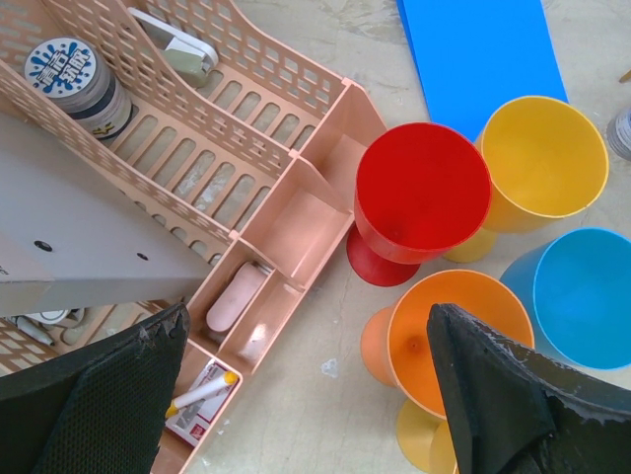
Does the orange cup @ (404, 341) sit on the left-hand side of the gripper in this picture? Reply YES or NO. NO
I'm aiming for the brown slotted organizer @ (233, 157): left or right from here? left
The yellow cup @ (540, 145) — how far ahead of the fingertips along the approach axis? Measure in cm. 17.9 centimeters
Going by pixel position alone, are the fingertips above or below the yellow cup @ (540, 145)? below
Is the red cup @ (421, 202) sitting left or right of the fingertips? right
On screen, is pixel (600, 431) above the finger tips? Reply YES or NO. NO
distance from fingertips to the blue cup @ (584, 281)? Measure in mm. 236 millimeters
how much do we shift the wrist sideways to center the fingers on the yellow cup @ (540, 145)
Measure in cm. right: 15.6 centimeters
